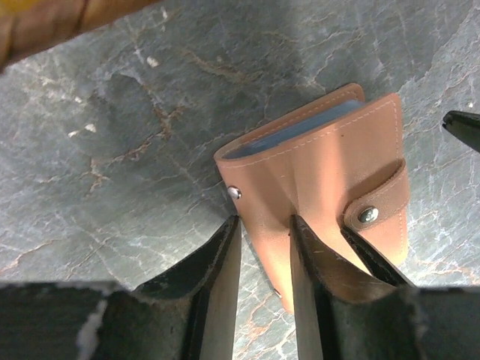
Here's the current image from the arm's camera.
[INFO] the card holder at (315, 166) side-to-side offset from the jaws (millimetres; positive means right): 21
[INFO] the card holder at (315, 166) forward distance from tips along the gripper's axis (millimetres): 8
